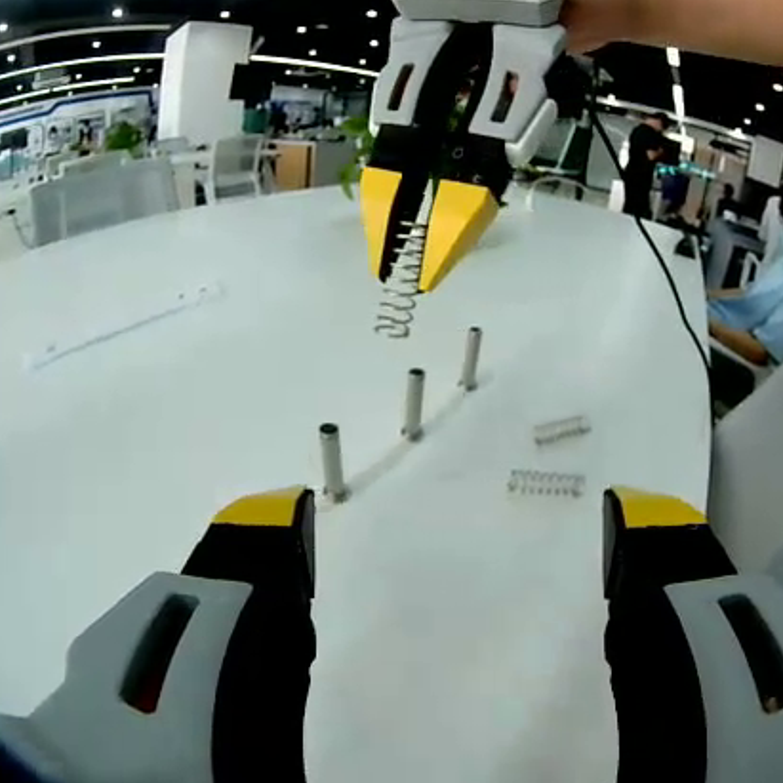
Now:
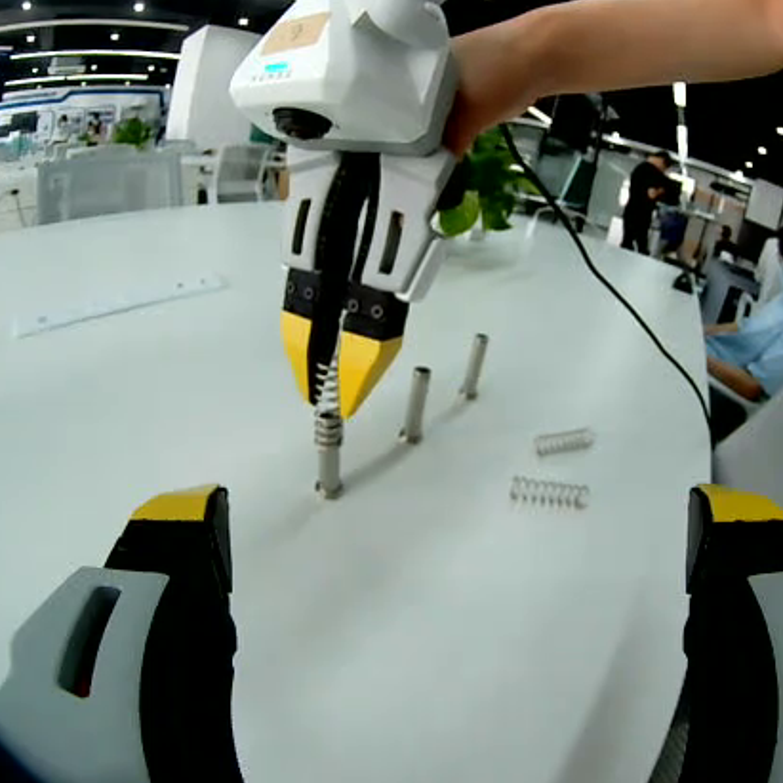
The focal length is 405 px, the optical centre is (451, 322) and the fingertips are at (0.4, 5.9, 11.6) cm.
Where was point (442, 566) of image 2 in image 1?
[443, 562]
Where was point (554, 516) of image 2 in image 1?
[550, 508]
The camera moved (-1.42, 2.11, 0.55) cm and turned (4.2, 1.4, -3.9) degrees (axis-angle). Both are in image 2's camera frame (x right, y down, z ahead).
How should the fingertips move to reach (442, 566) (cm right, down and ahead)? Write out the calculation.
In image 1: (443, 562)
Lens distortion: significant, but it mostly cancels in the depth
Corrected for the turn = (443, 562) rotated by (-4.2, -1.4, 3.9) degrees = (414, 603)
Parallax in y = 603 - 566 = 37 px
Pixels from centre = 603 - 322 = 281 px
Depth = (focal length * move down - pixels from centre * move ahead) / parallax = (405 * 2.11 - 281 * 0.55) / 37 = (854.55 - 154.55) / 37 = 700 / 37 = 18.9 cm
Right of the camera ~ -0.5 cm
Down from the camera ~ 13.2 cm
From the fingertips = (right, down, depth) - fingertips = (-0.5, 13.2, 18.9) - (0.4, 5.9, 11.6) = (-0.9, 7.3, 7.3) cm
Would closing now pinch that exact spot? no
